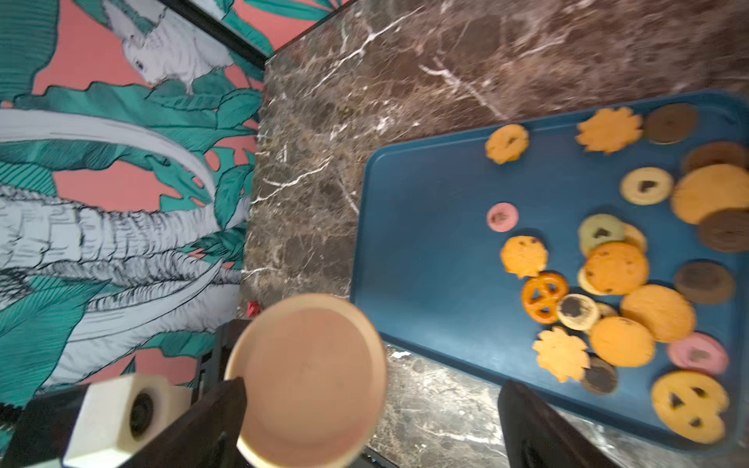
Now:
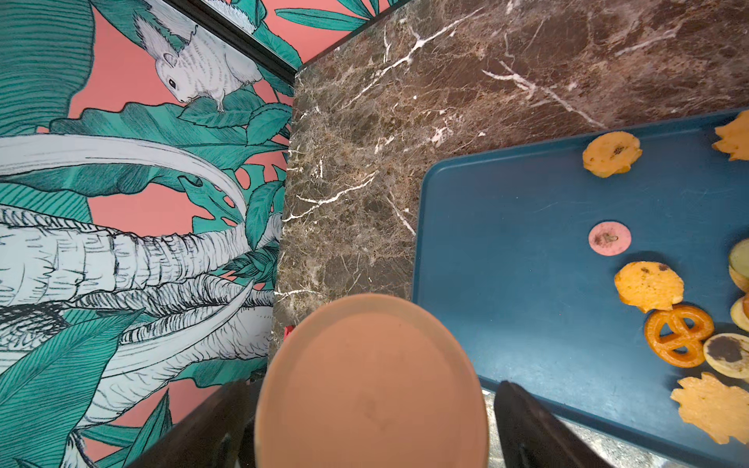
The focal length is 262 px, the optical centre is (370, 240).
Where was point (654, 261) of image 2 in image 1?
[529, 236]
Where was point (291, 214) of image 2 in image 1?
[258, 196]
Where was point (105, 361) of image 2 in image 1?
[70, 327]
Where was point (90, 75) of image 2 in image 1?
[54, 53]
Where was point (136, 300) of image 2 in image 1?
[102, 271]
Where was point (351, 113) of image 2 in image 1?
[312, 100]
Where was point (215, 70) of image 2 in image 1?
[184, 53]
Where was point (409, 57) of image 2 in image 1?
[362, 50]
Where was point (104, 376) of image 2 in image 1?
[70, 340]
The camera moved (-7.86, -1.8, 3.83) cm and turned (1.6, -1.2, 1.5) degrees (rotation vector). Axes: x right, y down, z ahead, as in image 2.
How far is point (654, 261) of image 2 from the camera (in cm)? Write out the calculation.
Same point in image 1: (529, 236)
Lens distortion: small
Corrected for the turn = (529, 236) rotated by (-1.6, 1.2, -1.5) degrees = (536, 239)
Disparity in x = 536 - 654 = -118 px
Pixels from centre = 536 - 370 = 166 px
Depth = (focal length × move right - pixels from centre × move ahead) / disparity = (262 × (-7.86) - 166 × 3.83) / (-118) = (-2059.32 - 635.78) / (-118) = -2695.1 / (-118) = 22.8 cm
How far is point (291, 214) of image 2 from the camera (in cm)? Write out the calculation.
Same point in image 1: (258, 196)
Lens distortion: small
Corrected for the turn = (258, 196) rotated by (-1.6, 1.2, -1.5) degrees = (264, 207)
Disparity in x = 264 - 291 = -27 px
Pixels from centre = 264 - 370 = -106 px
Depth = (focal length × move right - pixels from centre × move ahead) / disparity = (262 × (-7.86) - (-106) × 3.83) / (-27) = (-2059.32 - (-405.98)) / (-27) = -1653.34 / (-27) = 61.2 cm
